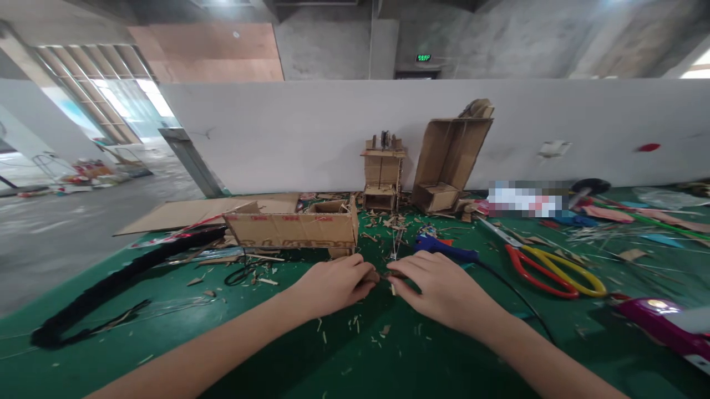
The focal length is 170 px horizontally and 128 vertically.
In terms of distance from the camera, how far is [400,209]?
1.710ft

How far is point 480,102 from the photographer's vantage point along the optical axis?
1.064ft

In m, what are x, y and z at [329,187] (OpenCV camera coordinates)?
(-0.083, -0.060, 0.618)

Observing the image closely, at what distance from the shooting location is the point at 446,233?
0.416 meters

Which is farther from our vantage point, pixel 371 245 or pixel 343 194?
pixel 343 194

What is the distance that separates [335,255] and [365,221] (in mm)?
158

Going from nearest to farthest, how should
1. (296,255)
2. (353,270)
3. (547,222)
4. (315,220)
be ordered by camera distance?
(353,270) < (315,220) < (296,255) < (547,222)

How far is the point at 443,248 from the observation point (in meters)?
0.332

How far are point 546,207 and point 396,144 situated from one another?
47.3 centimetres

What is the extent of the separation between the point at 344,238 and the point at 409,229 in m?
0.204

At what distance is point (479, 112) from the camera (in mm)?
329

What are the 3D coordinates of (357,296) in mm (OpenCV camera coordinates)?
(6, 184, 250)

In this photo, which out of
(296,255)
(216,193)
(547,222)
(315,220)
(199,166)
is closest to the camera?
(315,220)

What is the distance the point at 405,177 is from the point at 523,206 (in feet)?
1.133

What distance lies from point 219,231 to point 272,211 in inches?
5.53

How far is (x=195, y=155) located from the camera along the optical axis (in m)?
0.504

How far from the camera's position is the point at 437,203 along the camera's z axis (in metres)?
0.448

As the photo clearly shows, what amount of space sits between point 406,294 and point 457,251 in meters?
0.154

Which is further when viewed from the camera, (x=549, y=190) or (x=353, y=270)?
(x=549, y=190)

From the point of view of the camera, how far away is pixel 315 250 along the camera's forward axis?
1.208 feet

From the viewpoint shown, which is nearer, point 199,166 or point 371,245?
point 371,245

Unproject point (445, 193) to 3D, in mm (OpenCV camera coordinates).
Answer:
(231, -21, 437)

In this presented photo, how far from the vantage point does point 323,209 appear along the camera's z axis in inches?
14.25
